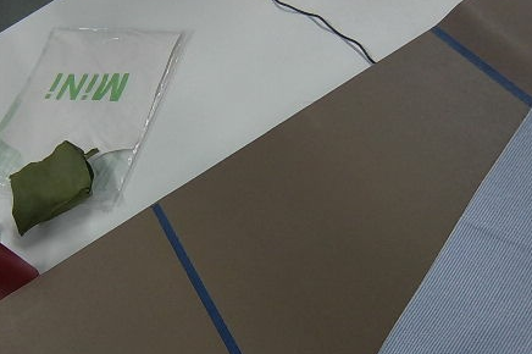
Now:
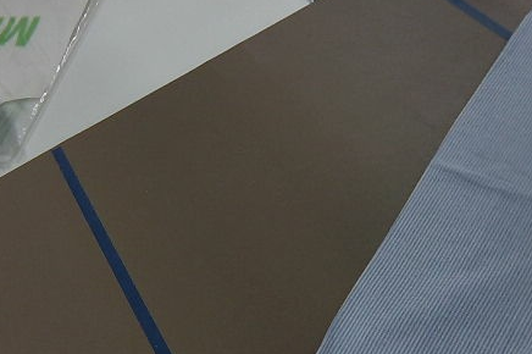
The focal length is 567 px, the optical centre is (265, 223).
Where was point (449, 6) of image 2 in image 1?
[480, 75]
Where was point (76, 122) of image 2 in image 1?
[164, 170]
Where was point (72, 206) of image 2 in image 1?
[172, 254]
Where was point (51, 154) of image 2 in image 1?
[152, 210]
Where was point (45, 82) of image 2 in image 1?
[137, 134]
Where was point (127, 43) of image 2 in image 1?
[204, 97]
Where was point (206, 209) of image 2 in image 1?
[277, 257]
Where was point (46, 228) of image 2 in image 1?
[153, 272]
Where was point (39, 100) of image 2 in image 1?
[132, 151]
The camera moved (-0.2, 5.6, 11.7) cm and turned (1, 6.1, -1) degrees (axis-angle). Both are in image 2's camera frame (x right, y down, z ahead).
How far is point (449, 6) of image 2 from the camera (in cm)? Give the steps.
Match in image 1: (480, 75)
Lens distortion: small
Corrected for the turn = (480, 75) rotated by (-1, -6.1, 1) degrees = (415, 93)
Shift in y = 93 - 6 = 87 px
Pixels from centre = 93 - 223 = -130 px
Depth = (focal length * move down - pixels from centre * move ahead) / shift = (567 * 5.6 - (-130) * 11.7) / 87 = (3175.2 - (-1521)) / 87 = 4696.2 / 87 = 54.0 cm
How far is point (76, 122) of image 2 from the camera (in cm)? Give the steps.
Match in image 1: (164, 170)
Lens distortion: small
Corrected for the turn = (164, 170) rotated by (-1, -6.1, 1) degrees = (101, 176)
Shift in y = 176 - 122 = 54 px
Pixels from centre = 176 - 223 = -47 px
Depth = (focal length * move down - pixels from centre * move ahead) / shift = (567 * 5.6 - (-47) * 11.7) / 54 = (3175.2 - (-549.9)) / 54 = 3725.1 / 54 = 69.0 cm
